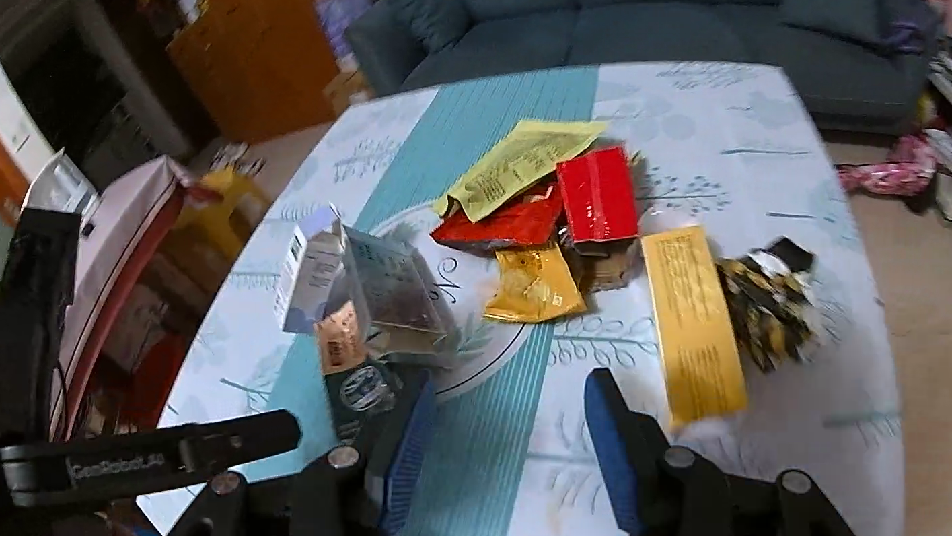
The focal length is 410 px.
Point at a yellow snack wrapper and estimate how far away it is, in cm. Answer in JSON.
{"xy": [528, 154], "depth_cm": 32.4}
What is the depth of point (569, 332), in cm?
27.0
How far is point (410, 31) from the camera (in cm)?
130.9
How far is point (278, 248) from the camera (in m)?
0.426
